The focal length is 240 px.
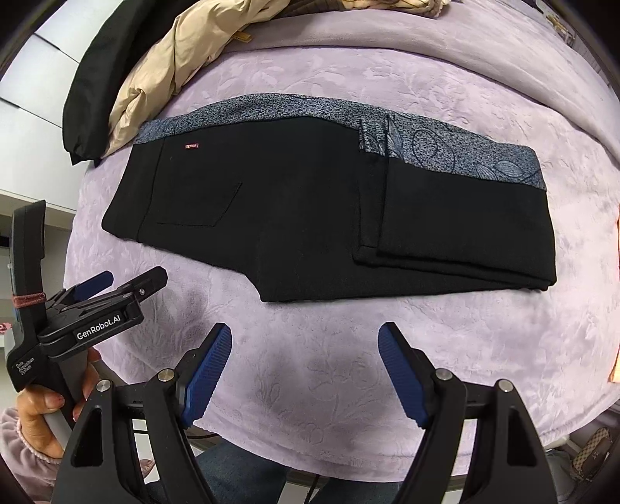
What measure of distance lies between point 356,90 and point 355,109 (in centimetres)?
5.1

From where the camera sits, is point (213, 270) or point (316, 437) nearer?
point (316, 437)

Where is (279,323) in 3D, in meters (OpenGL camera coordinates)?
(-0.024, -0.058, -0.224)

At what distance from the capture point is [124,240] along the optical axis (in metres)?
0.28

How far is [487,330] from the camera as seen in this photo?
182mm

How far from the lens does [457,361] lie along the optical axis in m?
0.19

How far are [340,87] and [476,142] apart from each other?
0.17m

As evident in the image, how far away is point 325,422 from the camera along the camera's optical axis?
0.20 m

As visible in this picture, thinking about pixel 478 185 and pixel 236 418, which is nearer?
pixel 478 185

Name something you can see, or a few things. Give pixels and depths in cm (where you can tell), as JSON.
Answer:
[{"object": "grey patterned waistband", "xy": [457, 154], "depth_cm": 17.5}, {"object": "back pocket", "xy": [198, 201], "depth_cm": 24.4}, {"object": "pale pink fuzzy sleeve", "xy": [23, 461]}]

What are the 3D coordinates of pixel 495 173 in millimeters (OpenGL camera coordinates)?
(186, 89, -164)

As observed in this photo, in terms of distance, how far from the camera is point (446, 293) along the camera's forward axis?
19.3 cm

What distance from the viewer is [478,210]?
0.16m

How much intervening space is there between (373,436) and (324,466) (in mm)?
67

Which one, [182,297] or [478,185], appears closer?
[478,185]

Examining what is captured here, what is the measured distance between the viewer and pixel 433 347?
0.634 ft

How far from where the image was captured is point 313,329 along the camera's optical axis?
0.22m

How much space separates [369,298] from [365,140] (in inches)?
5.85
